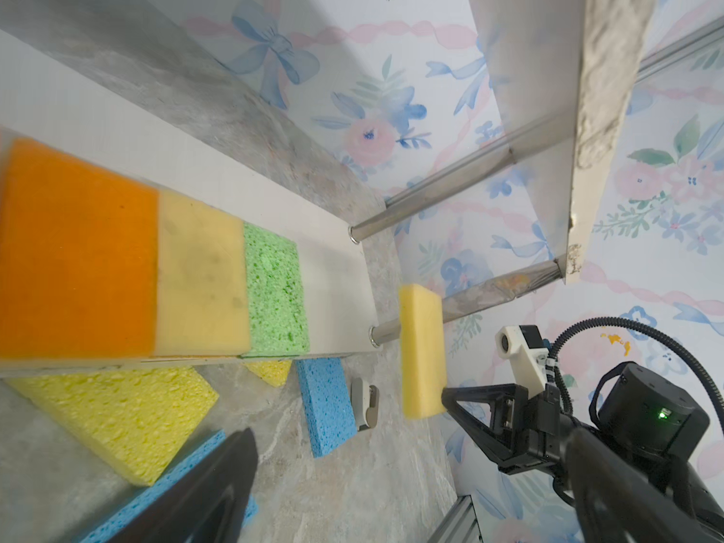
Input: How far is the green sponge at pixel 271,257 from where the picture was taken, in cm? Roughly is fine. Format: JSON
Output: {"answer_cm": 31}
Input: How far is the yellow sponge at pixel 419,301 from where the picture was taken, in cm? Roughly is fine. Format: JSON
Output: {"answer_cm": 32}
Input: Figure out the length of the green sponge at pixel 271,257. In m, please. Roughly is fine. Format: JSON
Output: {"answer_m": 0.11}
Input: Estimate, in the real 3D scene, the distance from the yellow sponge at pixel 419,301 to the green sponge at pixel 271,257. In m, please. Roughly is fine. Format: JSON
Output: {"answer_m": 0.15}
